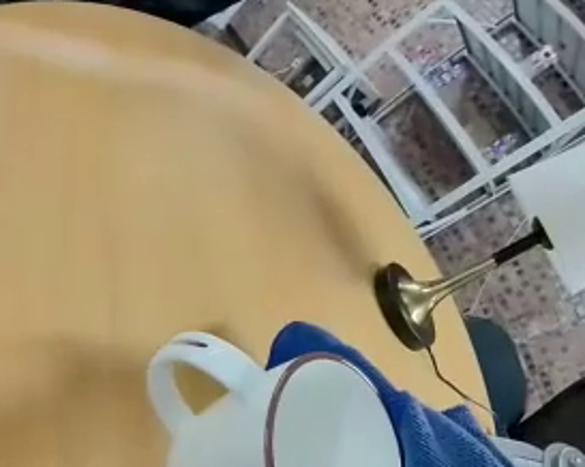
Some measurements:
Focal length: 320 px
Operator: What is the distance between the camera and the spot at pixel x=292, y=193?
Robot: 40.5 cm
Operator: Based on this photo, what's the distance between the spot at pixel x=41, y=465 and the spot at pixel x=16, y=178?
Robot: 16.3 cm
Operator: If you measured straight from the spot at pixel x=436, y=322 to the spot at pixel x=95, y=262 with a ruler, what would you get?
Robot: 55.5 cm
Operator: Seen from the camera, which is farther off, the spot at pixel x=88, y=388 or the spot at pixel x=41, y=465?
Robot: the spot at pixel x=88, y=388
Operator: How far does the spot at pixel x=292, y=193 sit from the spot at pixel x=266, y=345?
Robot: 22.3 cm
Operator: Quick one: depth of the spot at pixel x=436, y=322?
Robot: 55.1 cm
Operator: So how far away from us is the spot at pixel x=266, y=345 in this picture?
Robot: 22.5 cm
